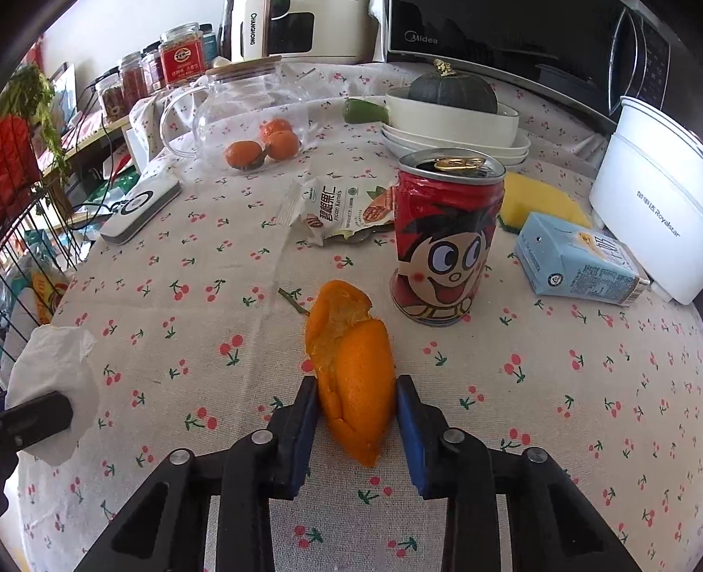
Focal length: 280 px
camera-nearest of the spot at pixel (x=241, y=320) and the spot at pixel (x=254, y=150): The spot at pixel (x=241, y=320).
est. distance the spot at pixel (x=509, y=392) to the spot at pixel (x=418, y=273): 7.7 centimeters.
Euclidean distance the spot at pixel (x=241, y=320) to the spot at pixel (x=348, y=519): 11.4 centimeters.
distance between the spot at pixel (x=117, y=298) and the spot at pixel (x=254, y=150): 19.5 centimeters.
camera depth of the spot at pixel (x=348, y=519): 8.4 centimeters.
